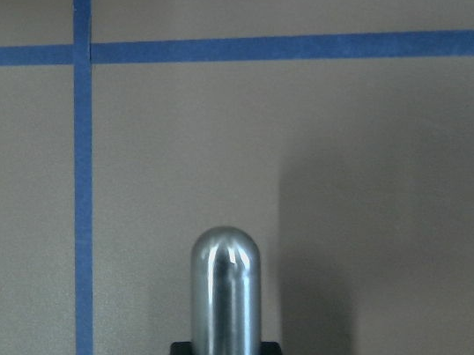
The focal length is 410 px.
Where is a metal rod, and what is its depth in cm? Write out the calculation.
Pixel: (225, 262)
Edges: (192, 291), (260, 291)
Size in pixels = 260 − 192 = 68 px
Real size ≈ 2.3 cm
Distance = focal length × real size / size in pixels = 410 × 2.3 / 68 = 13.9 cm
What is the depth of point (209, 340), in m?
0.133
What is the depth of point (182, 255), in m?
0.188
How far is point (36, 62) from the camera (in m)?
0.206
